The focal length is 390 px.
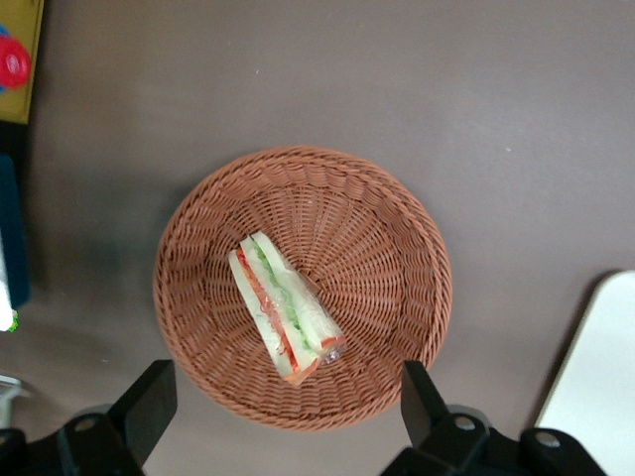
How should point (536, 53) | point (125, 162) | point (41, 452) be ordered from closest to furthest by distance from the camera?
point (41, 452), point (536, 53), point (125, 162)

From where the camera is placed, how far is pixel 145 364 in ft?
1.510

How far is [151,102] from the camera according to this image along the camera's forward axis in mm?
396

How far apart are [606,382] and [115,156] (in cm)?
60.0

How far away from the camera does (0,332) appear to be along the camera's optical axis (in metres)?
0.459

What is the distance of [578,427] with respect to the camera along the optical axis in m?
0.448

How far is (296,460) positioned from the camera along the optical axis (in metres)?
0.480

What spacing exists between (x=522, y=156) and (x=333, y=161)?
200mm

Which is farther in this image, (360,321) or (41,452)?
(360,321)

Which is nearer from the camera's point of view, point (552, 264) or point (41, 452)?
point (41, 452)

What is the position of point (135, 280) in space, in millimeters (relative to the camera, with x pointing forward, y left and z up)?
(438, 211, -42)

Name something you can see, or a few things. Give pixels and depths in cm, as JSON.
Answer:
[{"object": "tray", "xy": [600, 377], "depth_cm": 43.4}, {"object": "sandwich", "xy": [286, 307], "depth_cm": 33.8}]

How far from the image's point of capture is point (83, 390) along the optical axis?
47.2 cm

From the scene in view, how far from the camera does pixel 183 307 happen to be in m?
0.402

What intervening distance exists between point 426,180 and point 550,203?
13.2 cm

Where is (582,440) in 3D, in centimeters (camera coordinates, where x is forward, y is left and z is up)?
(45.1, -30.9, -23.3)

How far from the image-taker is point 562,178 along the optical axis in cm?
39.3

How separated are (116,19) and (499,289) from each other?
0.486m
